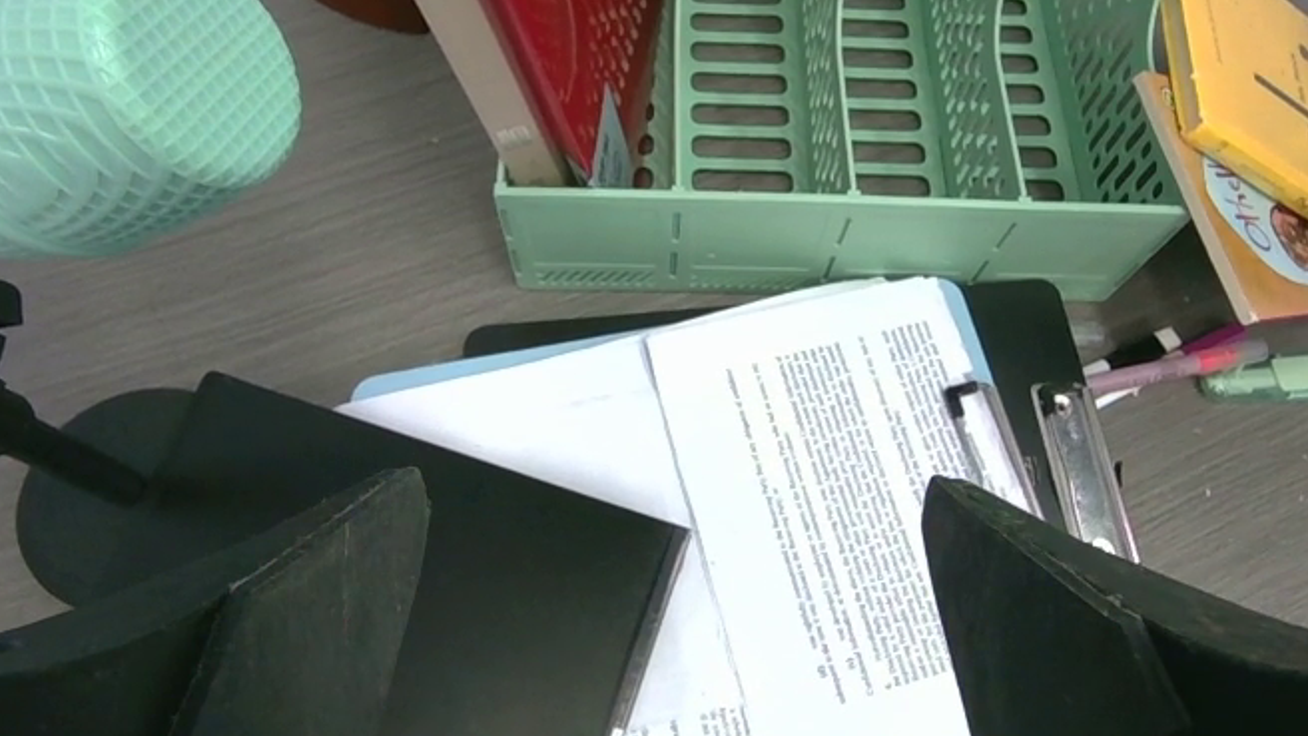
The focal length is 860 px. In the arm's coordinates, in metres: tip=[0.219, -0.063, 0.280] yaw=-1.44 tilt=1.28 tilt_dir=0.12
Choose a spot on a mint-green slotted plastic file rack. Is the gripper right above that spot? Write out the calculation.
Mint-green slotted plastic file rack: at (900, 134)
Going straight down, the gripper lands at: (654, 641)
Gap right in the picture ≈ 0.143 m
Gap up in the picture ≈ 0.295 m
Picture right, in the arm's axes = (cos(yaw), sin(yaw)) = (cos(-1.44), sin(-1.44)) = (0.130, -0.991)
Picture up, in the arm's axes = (-sin(yaw), cos(yaw)) = (0.991, 0.130)
Move = gap right × picture right + gap up × picture up = 0.143 × (0.130, -0.991) + 0.295 × (0.991, 0.130) = (0.311, -0.103) m
New position = tip + move = (0.219, -0.063) + (0.311, -0.103) = (0.530, -0.166) m
Distance to move = √(0.311² + (-0.103)²) = 0.328 m
Lined up (within 0.02 m)? 0.328 ≥ 0.02, so no
